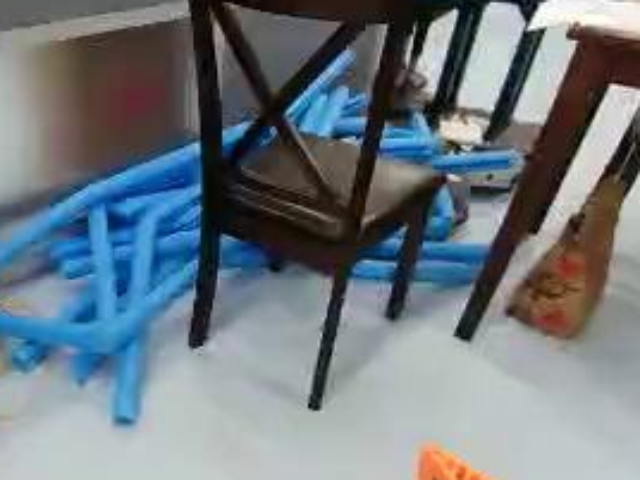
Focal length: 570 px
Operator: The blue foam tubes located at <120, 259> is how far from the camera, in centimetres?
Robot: 150.4 centimetres
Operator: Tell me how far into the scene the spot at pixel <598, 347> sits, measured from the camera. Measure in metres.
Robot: 1.720 metres
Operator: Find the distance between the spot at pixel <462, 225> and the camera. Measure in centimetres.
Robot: 219.6 centimetres
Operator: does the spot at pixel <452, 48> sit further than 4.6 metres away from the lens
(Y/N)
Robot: N
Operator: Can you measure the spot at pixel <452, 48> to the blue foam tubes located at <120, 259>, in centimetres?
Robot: 163.6 centimetres
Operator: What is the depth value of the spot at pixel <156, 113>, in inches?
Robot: 70.1 inches
